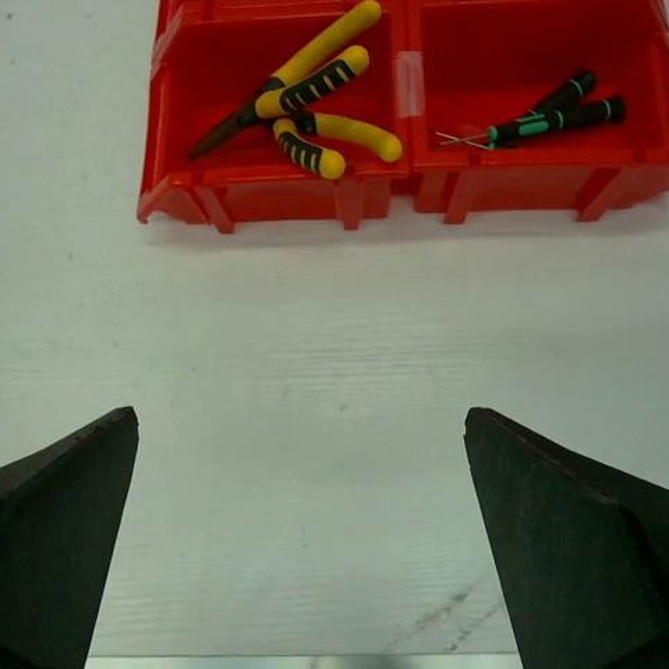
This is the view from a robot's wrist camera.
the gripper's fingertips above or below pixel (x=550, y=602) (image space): above
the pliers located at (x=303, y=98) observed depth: 305 mm
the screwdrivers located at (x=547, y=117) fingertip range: 314 mm
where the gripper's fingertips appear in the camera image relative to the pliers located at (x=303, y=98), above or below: below
